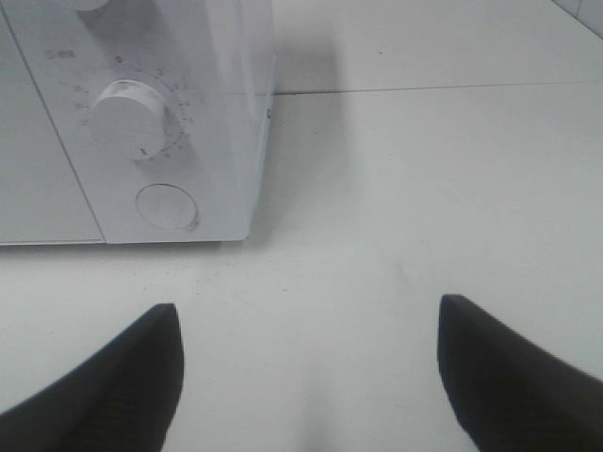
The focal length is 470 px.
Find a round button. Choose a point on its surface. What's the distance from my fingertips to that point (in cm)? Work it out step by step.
Where the fingertips would meet: at (302, 332), depth: about 12.0 cm
Round button: at (166, 206), depth: about 27.6 cm
Ahead = object depth - fingertip depth = 27.6 - 12.0 = 15.6 cm
Right of the fingertips: about -8.0 cm
Down from the fingertips: about -3.3 cm
Distance = sqrt(ahead^2 + right^2 + down^2) = sqrt(15.6^2 + (-8.0)^2 + (-3.3)^2) = 17.8 cm
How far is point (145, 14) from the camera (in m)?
0.211
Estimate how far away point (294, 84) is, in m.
0.501
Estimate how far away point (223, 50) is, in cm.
22.6
